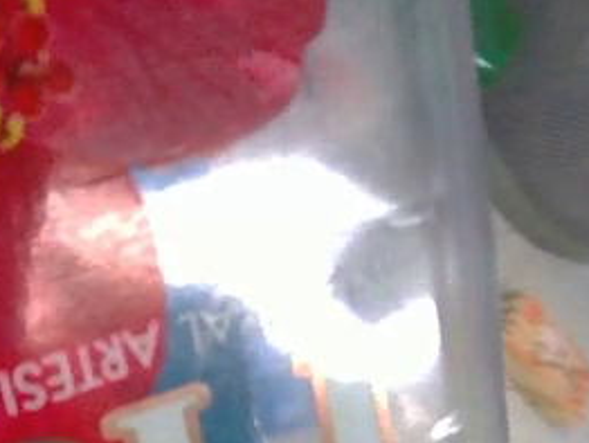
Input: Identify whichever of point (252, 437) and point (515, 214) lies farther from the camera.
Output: point (515, 214)
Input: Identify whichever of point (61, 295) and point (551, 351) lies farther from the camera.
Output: point (551, 351)
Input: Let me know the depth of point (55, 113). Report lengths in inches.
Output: 2.0
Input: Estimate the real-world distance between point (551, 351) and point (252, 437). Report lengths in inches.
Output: 14.3
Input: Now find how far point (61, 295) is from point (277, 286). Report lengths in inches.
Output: 0.5
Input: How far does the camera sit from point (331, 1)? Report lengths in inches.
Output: 2.3
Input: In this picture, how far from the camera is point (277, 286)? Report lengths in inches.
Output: 2.2
